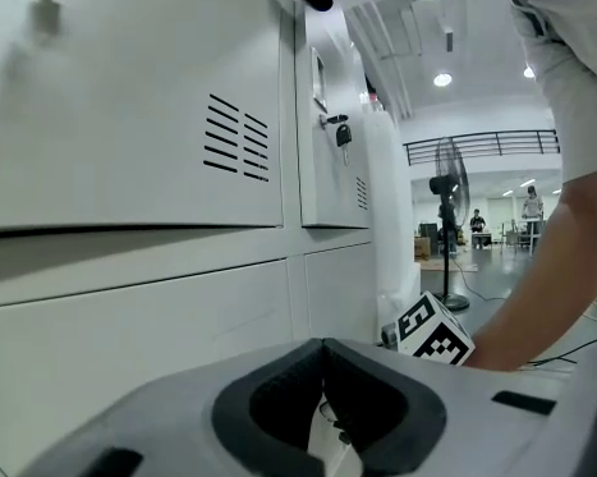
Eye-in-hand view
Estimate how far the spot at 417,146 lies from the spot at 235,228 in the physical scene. Best guess: 6.442m.
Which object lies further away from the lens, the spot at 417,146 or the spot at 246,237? The spot at 417,146 is the more distant one.
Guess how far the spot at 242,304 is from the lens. I'd say 0.147m.
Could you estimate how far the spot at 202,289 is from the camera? Close to 0.122m.
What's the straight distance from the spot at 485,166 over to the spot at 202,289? My estimate is 6.577m.
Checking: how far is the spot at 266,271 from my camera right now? The spot at 266,271 sits about 0.170m away.
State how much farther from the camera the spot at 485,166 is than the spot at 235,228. Depth difference is 3.603m.
